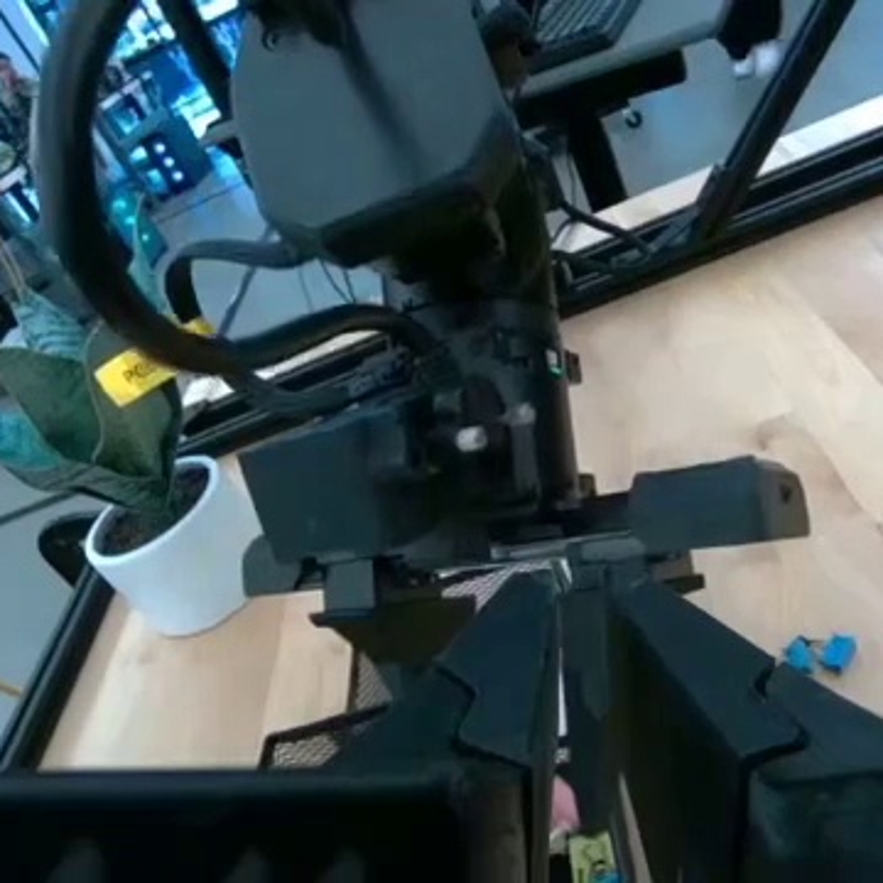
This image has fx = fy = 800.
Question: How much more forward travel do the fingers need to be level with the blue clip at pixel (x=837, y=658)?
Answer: 18.0 centimetres along the approach axis.

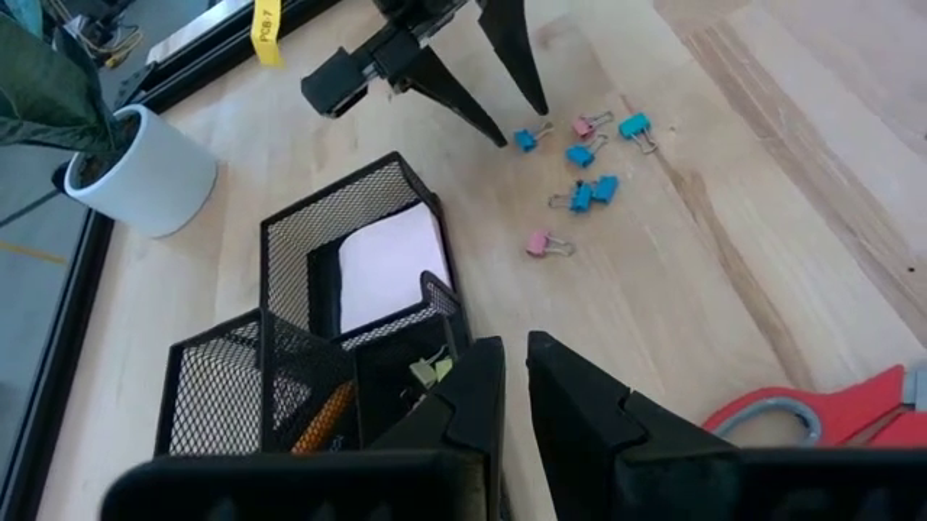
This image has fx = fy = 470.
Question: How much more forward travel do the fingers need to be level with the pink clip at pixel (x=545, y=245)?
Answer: 15.8 centimetres along the approach axis.

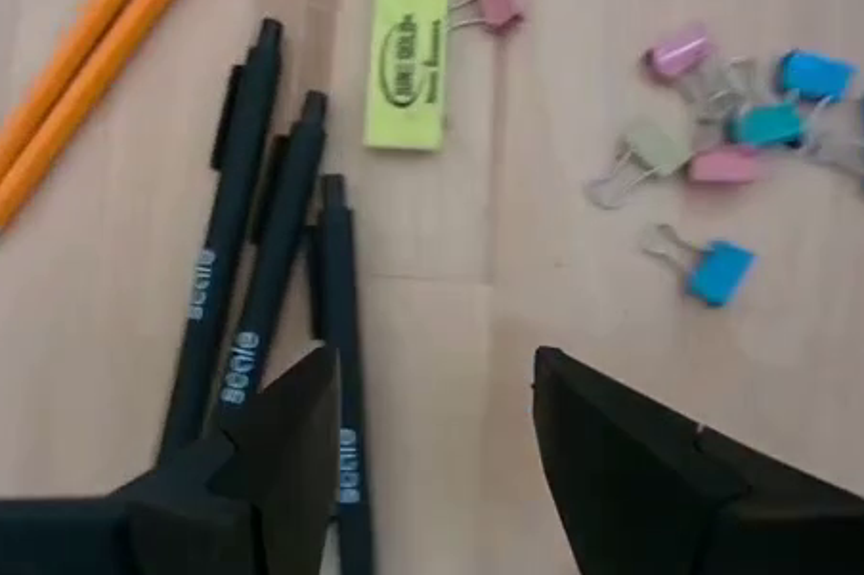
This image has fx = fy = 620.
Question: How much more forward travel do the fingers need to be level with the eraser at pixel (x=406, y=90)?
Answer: 7.9 centimetres along the approach axis.

